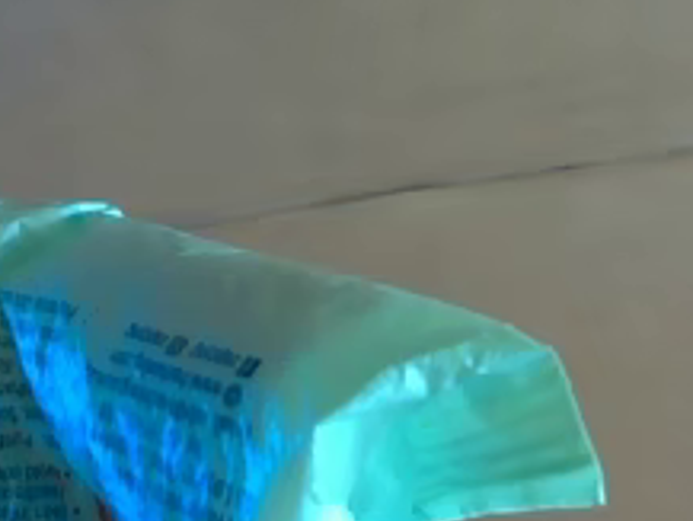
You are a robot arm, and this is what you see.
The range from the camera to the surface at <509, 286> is 24.2 centimeters.
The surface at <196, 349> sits 8.4 centimeters from the camera.
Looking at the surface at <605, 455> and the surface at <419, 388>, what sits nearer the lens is the surface at <419, 388>.
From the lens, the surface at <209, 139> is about 22.3 centimeters away.
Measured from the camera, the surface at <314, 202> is 23.1 centimeters away.
